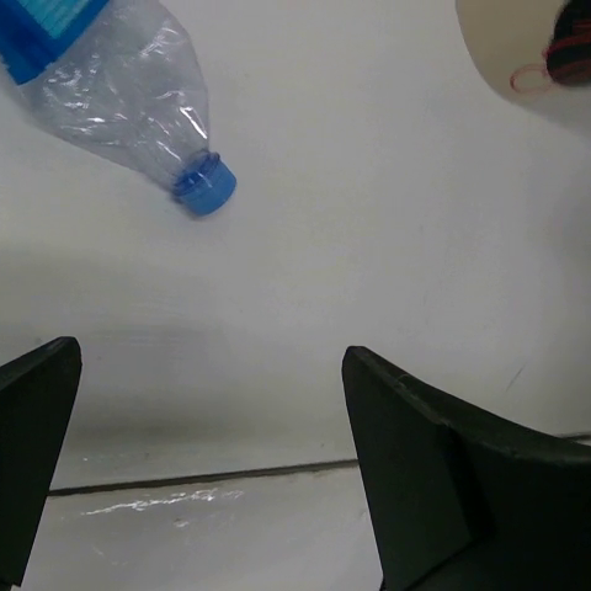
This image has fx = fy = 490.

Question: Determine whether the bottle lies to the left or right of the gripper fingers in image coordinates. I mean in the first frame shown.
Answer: left

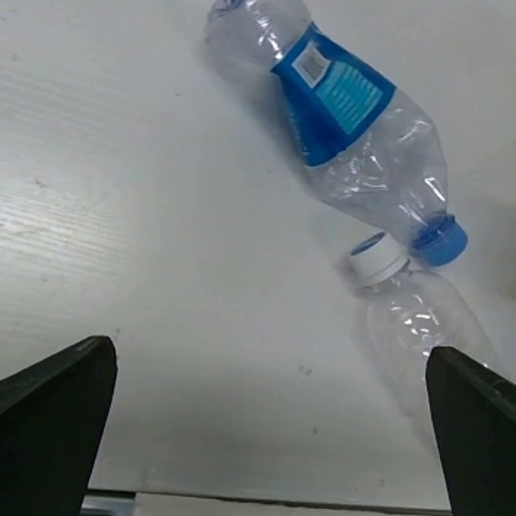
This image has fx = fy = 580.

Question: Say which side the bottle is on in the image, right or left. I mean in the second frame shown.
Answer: right

